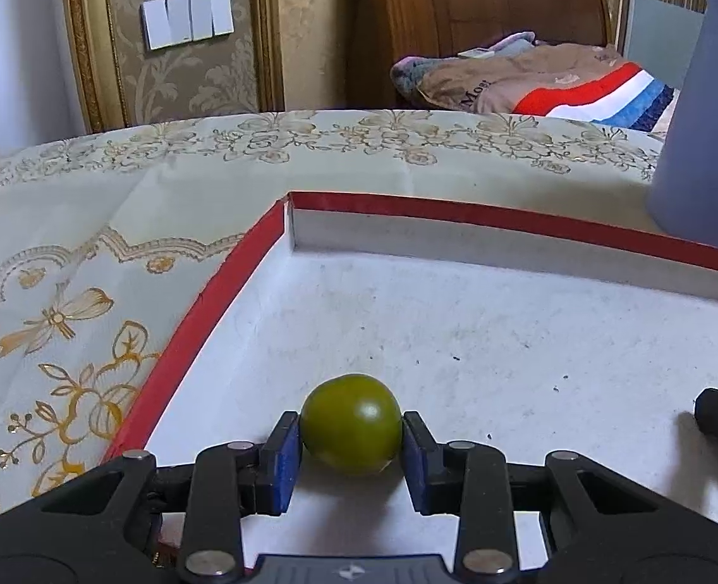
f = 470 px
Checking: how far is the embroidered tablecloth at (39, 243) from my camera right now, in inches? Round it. 11
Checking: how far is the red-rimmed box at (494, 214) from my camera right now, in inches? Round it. 10
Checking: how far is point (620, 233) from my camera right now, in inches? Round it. 9
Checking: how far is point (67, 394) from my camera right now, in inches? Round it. 7
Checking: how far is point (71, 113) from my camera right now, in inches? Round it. 26
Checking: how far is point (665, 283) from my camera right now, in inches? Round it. 9
